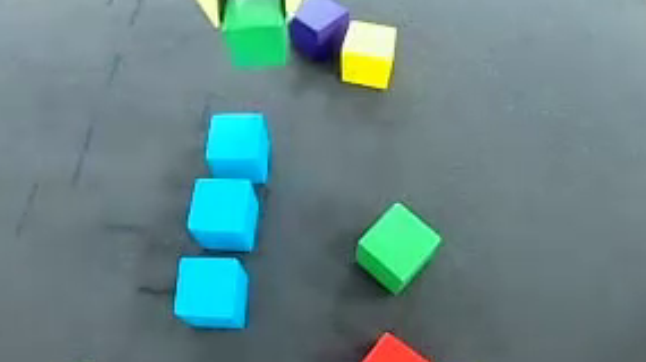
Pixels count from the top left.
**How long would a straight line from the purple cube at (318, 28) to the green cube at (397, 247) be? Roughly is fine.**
0.15 metres

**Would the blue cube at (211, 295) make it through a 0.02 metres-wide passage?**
Nope

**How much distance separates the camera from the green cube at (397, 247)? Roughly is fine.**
0.23 metres

